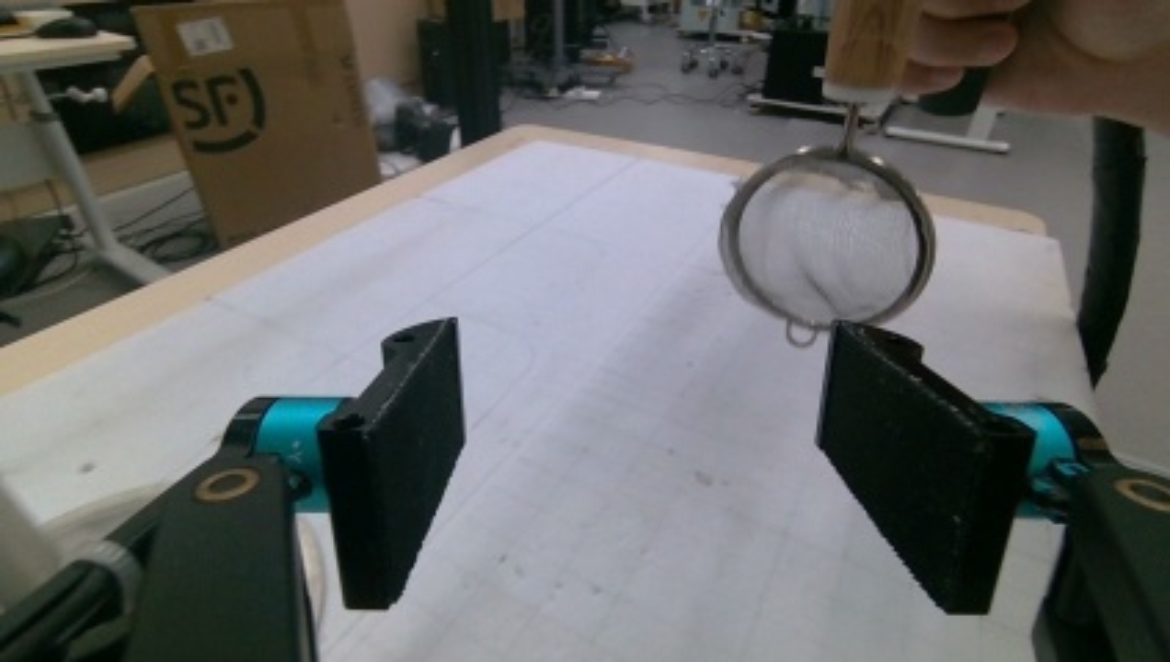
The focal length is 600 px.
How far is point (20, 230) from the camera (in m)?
1.802
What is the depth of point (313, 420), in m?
0.078
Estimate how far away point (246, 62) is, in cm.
164.4
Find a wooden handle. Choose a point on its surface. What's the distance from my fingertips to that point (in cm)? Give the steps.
Where the fingertips would meet: at (636, 370), depth ≈ 11.4 cm
Wooden handle: at (870, 31), depth ≈ 15.9 cm
Ahead = object depth − fingertip depth = 15.9 − 11.4 = 4.5 cm
Right of the fingertips ≈ 6.7 cm
Down from the fingertips ≈ -8.8 cm
Distance = √(ahead² + right² + down²) = √(4.5² + 6.7² + (-8.8)²) = 11.9 cm
